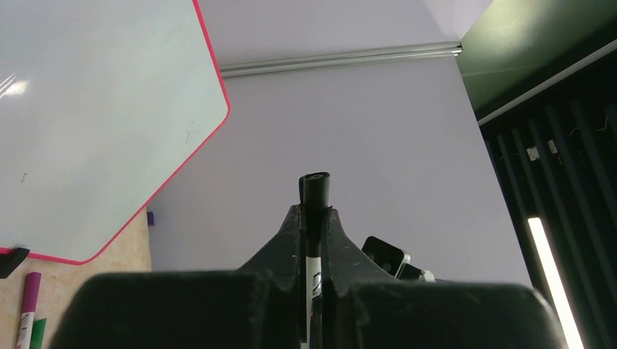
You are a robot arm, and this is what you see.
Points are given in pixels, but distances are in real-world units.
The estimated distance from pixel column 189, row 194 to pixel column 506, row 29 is one hundred thirty-eight centimetres.
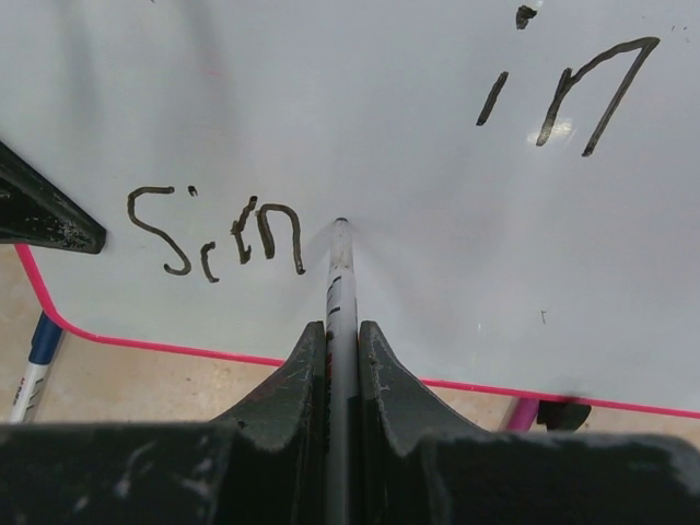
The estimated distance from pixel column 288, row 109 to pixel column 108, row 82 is six centimetres.
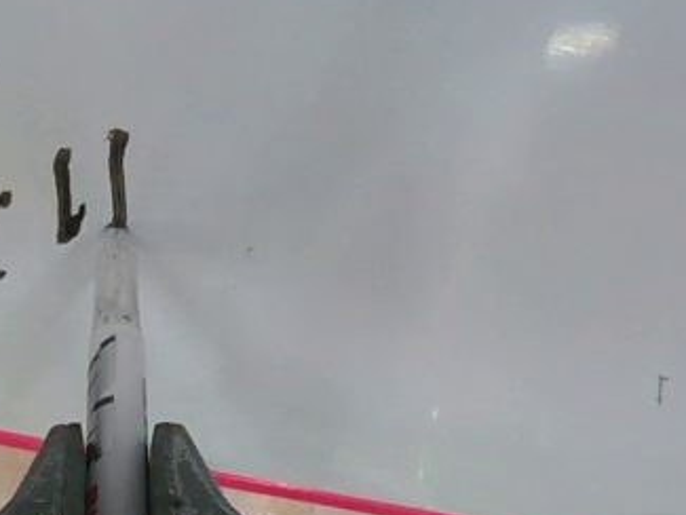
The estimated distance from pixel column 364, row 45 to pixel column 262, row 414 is ten centimetres.
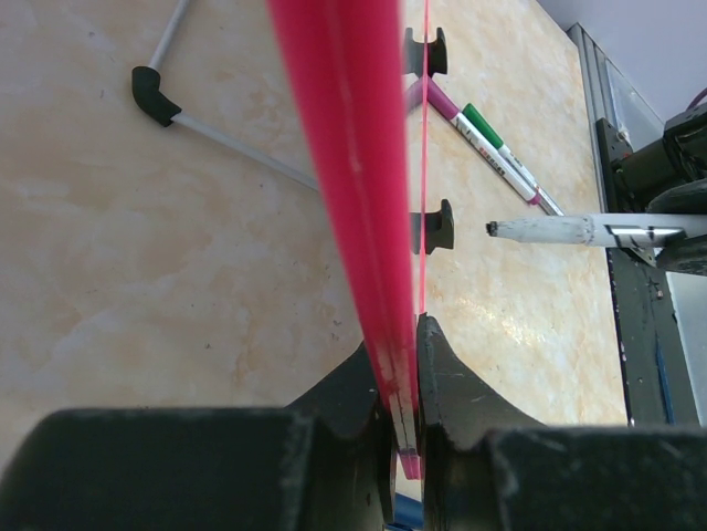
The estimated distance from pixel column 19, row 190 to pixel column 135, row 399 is eight centimetres.
